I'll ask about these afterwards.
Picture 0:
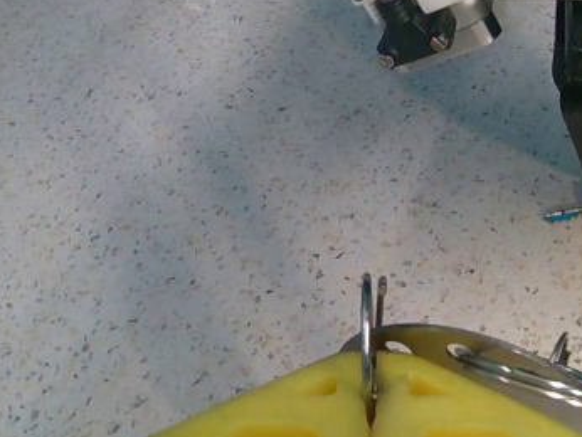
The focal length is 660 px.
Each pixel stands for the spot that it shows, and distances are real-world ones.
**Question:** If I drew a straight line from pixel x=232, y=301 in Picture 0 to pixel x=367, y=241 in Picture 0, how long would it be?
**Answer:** Somewhere around 6.0 centimeters.

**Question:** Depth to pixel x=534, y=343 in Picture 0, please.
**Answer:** The camera is 22.7 centimeters from pixel x=534, y=343 in Picture 0.

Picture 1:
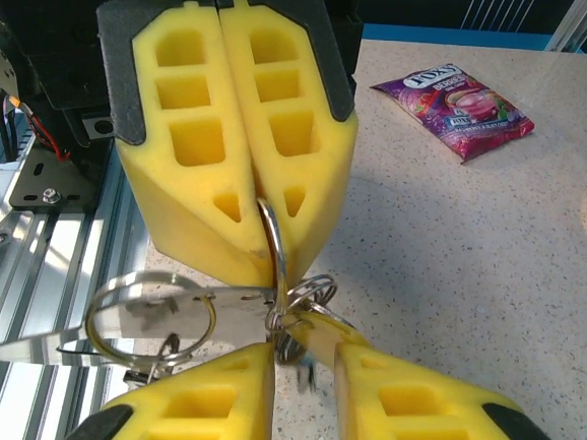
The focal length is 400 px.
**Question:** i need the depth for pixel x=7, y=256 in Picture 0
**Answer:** It's about 32.5 centimeters away.

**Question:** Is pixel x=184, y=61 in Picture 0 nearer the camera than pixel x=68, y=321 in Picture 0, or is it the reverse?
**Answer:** The nearer one is pixel x=68, y=321 in Picture 0.

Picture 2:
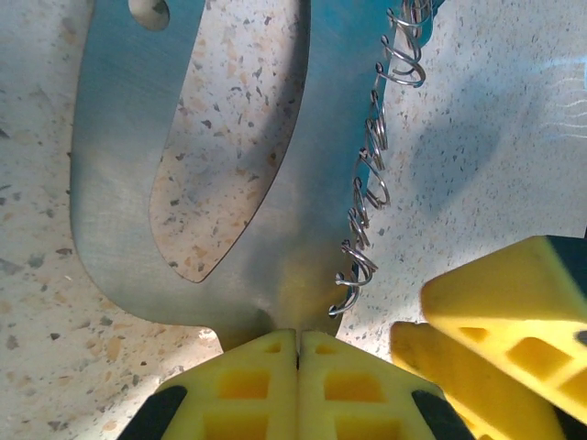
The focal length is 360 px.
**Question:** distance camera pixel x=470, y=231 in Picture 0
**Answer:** Approximately 26.5 centimeters.

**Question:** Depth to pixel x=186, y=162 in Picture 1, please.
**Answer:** Roughly 8.4 centimeters.

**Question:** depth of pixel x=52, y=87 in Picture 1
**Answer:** About 11.7 centimeters.

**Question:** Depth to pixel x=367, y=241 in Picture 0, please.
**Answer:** The depth is 27.5 centimeters.

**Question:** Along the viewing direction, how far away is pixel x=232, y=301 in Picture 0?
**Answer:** It's roughly 27.4 centimeters from the lens.

